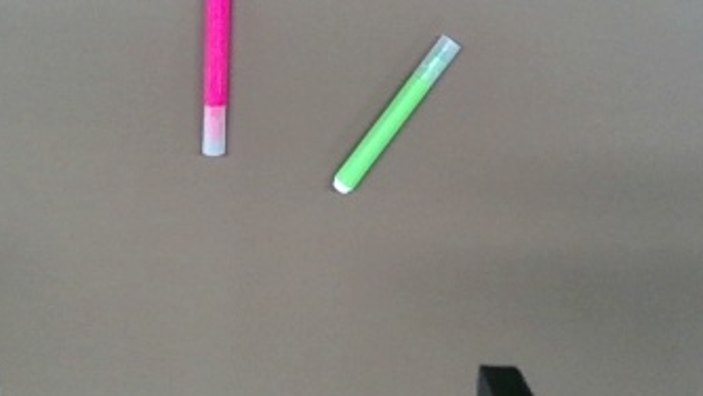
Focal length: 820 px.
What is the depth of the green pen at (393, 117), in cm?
58.1
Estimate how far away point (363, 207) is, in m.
0.596
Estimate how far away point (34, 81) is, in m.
0.586
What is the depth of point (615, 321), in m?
0.606
